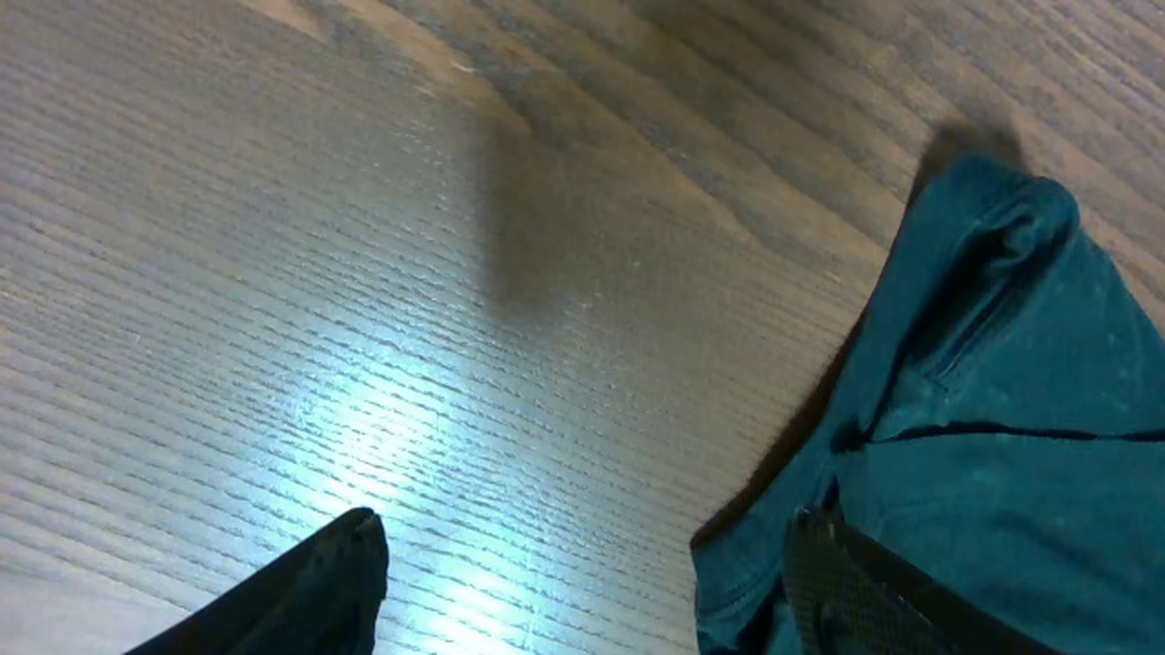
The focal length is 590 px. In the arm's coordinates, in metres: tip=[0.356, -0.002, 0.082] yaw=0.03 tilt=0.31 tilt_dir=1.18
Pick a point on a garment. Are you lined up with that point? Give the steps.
Garment: at (980, 455)
Going straight down, the gripper lands at: (544, 385)
Error right in the picture ≈ 0.156 m
Error up in the picture ≈ -0.029 m
Picture right, in the arm's axes = (cos(yaw), sin(yaw)) = (cos(0.03), sin(0.03)) = (1.000, 0.030)
Picture up, in the arm's axes = (-sin(yaw), cos(yaw)) = (-0.030, 1.000)
Move = error right × picture right + error up × picture up = 0.156 × (1.000, 0.030) + (-0.029) × (-0.030, 1.000) = (0.157, -0.024) m
Target = tip + move = (0.356, -0.002) + (0.157, -0.024) = (0.513, -0.026) m
Distance to move = √(0.157² + (-0.024)²) = 0.159 m
Lined up (within 0.02 m)? 0.159 ≥ 0.02, so no
